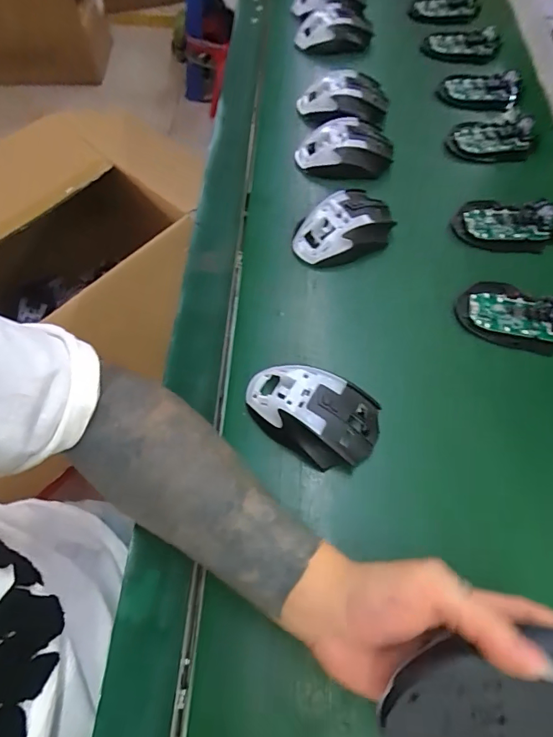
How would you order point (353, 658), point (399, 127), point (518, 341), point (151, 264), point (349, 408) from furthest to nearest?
point (151, 264)
point (399, 127)
point (518, 341)
point (349, 408)
point (353, 658)

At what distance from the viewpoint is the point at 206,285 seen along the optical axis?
1.471 ft

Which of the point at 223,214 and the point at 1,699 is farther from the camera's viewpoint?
the point at 223,214

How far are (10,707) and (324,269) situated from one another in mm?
419

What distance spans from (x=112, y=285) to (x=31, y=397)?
1.366 feet

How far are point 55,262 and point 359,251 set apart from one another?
67.3 centimetres

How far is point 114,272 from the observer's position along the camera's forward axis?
0.642 m

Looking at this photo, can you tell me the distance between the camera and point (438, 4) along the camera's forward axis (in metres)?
0.743

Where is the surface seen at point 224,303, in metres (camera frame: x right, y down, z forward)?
(-0.053, -0.066, 0.447)

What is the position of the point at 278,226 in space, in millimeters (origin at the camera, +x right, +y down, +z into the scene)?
(2, -164, 507)

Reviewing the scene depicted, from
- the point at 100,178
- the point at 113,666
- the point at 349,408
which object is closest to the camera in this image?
the point at 113,666

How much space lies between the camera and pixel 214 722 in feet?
1.014

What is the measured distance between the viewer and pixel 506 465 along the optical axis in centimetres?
68.9

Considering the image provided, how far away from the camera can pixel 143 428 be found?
0.292m

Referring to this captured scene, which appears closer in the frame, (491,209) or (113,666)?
(113,666)

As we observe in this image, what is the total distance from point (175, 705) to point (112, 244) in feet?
2.436

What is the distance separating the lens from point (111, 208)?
778 millimetres

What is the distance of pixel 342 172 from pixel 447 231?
5.63 inches

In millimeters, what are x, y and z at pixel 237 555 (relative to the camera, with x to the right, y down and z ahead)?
(-24, 116, 274)

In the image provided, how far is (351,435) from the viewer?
0.364 metres

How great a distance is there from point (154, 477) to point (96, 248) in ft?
2.242

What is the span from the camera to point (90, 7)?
1.747m

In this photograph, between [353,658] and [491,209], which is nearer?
[353,658]
